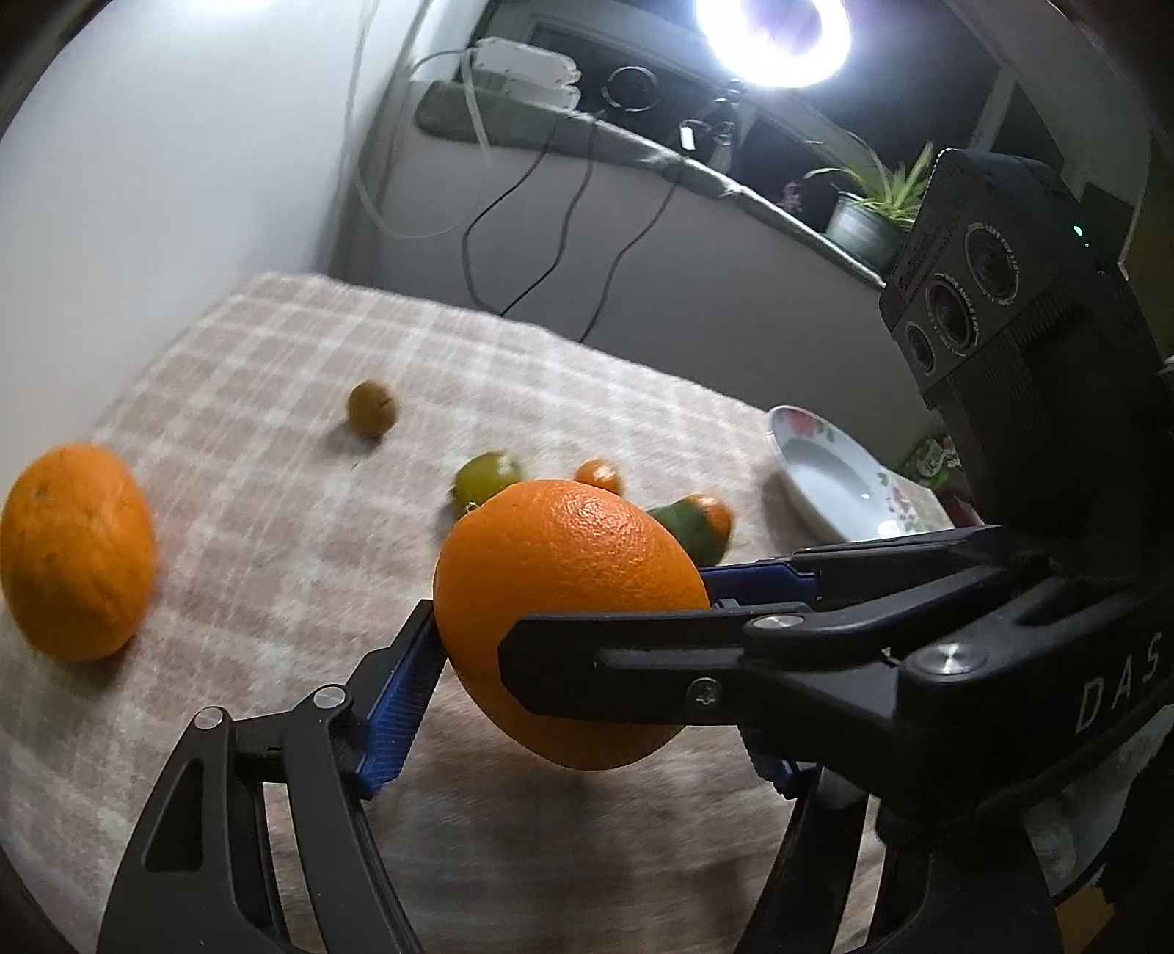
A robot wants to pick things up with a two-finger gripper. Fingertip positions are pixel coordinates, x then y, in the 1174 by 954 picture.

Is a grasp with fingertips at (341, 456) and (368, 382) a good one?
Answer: Yes

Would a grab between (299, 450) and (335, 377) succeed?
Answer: No

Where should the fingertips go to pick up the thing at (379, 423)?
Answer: [[328, 403], [420, 423]]

